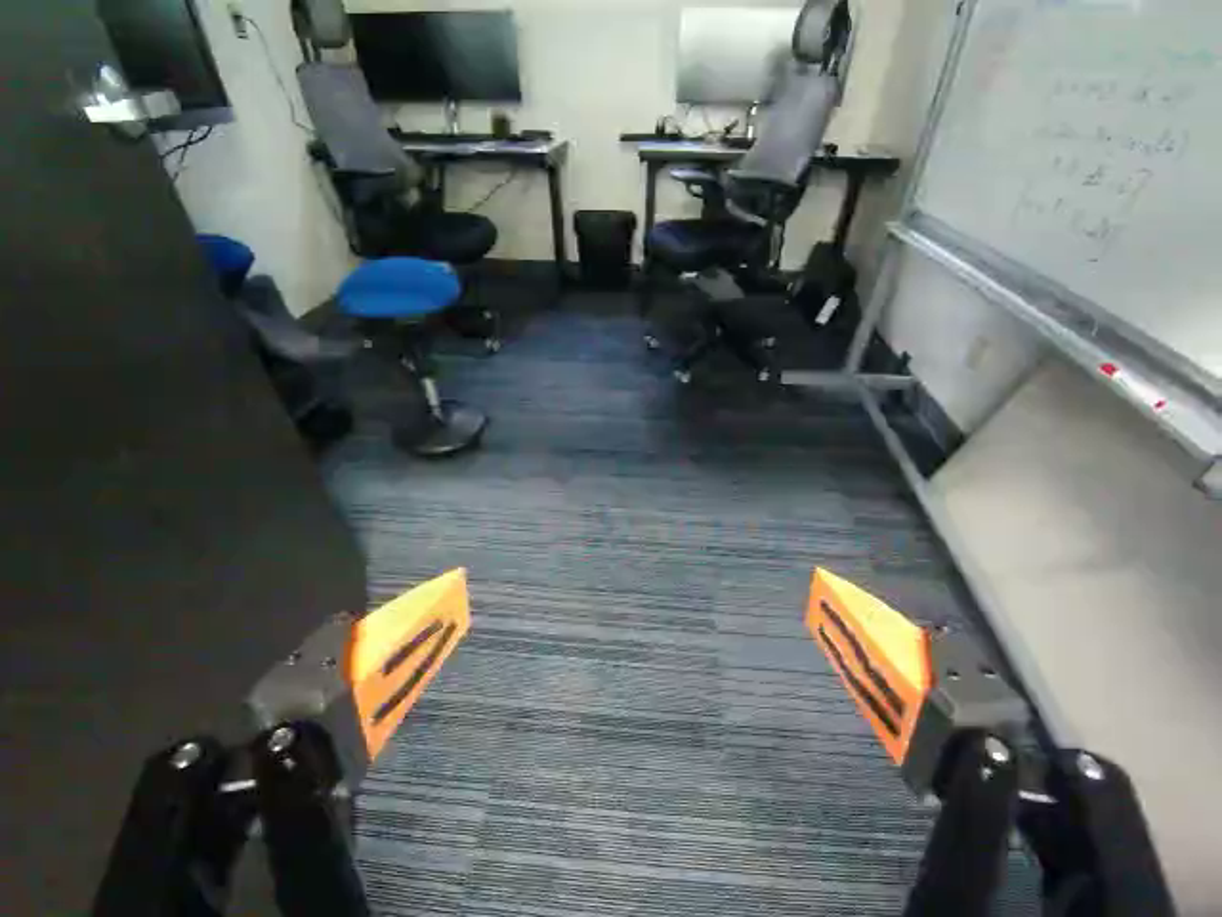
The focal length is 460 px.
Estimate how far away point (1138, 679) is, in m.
0.776
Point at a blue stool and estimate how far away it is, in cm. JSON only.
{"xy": [392, 297], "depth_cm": 123.2}
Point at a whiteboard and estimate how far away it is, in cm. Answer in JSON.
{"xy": [1075, 161], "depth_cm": 84.9}
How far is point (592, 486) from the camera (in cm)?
147.0
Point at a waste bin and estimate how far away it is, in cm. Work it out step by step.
Position in the image: (604, 230)
Opposite edges: (579, 250), (631, 250)
Size in the image = 631 - 579 = 52 px
Actual size ~ 30.6 cm
Depth = focal length * actual size / size in the image = 460 * 30.6 / 52 = 270.7 cm
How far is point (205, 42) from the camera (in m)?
1.236
